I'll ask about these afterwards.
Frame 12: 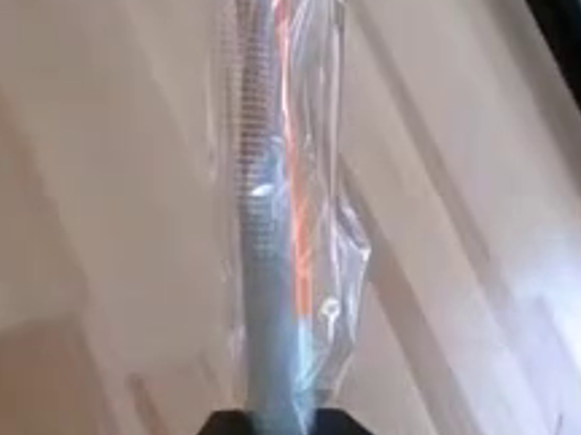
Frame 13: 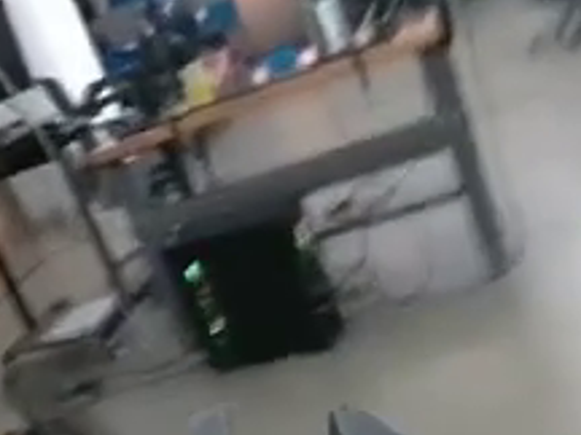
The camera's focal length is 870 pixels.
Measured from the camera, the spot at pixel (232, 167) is 344.2cm away.
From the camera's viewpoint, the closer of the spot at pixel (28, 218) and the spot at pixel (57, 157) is the spot at pixel (57, 157).
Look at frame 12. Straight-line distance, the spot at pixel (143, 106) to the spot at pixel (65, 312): 6.9cm.
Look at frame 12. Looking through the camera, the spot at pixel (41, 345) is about 20.9cm away.
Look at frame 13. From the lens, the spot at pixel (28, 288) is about 425.3cm away.
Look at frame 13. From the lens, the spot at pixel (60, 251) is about 453.7cm away.
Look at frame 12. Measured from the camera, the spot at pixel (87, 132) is 23.9cm away.
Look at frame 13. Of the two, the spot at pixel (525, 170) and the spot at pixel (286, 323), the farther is the spot at pixel (525, 170).
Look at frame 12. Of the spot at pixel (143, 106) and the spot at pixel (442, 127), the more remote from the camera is the spot at pixel (442, 127).
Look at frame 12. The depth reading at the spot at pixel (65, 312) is 21.6cm.
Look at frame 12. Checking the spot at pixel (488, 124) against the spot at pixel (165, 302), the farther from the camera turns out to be the spot at pixel (488, 124).
